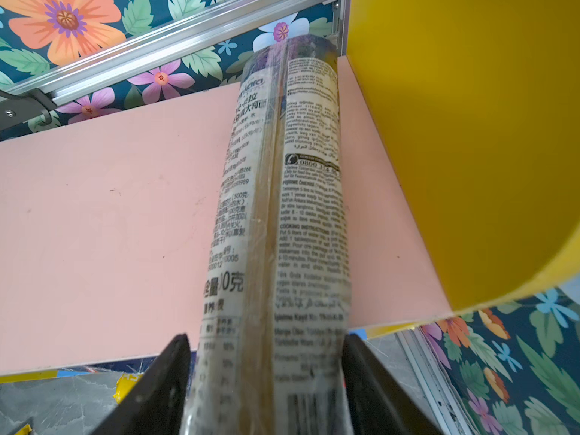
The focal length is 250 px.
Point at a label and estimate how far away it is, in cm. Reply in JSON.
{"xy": [312, 293], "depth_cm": 10.2}
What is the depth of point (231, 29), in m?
0.33
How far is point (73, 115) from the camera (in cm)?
38.4
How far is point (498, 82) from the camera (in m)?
0.08
